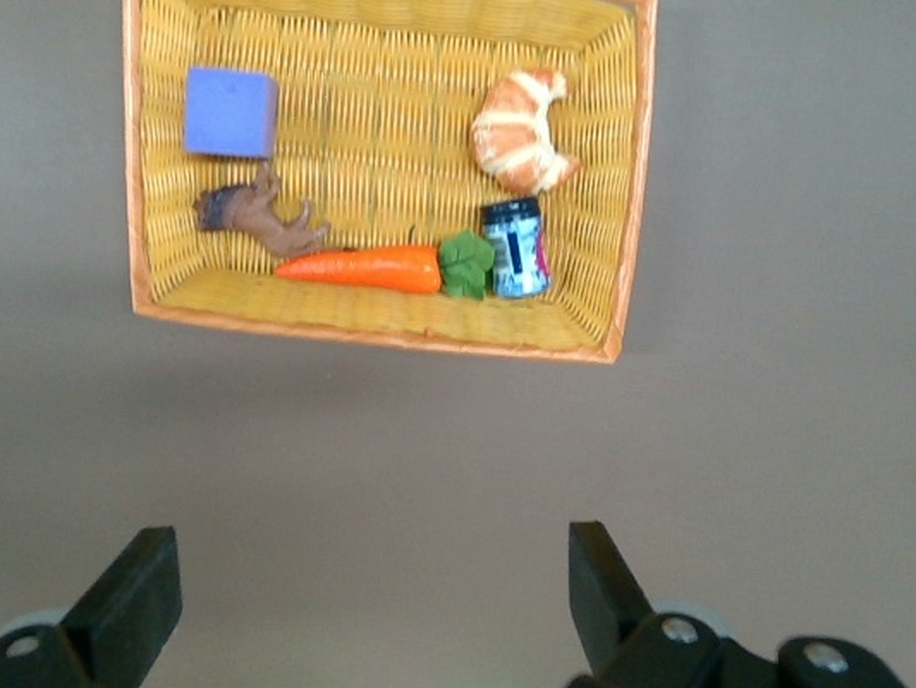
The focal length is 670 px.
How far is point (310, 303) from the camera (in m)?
0.548
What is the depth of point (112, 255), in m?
0.582
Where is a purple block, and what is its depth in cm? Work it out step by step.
Position in the image: (231, 104)
Edge pixels: (186, 109), (275, 116)
Apparent size = sqrt((275 - 186)^2 + (116 - 109)^2) = 89 px
Actual size: about 6.5 cm
Depth = focal length * actual size / apparent size = 670 * 6.5 / 89 = 48.9 cm
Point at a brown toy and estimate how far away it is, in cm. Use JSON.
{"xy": [234, 207], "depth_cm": 54.1}
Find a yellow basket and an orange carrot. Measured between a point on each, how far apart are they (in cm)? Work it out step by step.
Yellow basket: pixel (384, 52), depth: about 54.7 cm
Orange carrot: pixel (387, 267), depth: about 54.9 cm
Offset in the image plane: about 17.7 cm
Depth offset = 54.9 - 54.7 = 0.2 cm
Distance = sqrt(offset in the image plane^2 + depth offset^2) = sqrt(17.7^2 + 0.2^2) = 17.7 cm
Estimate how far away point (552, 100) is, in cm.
54.6
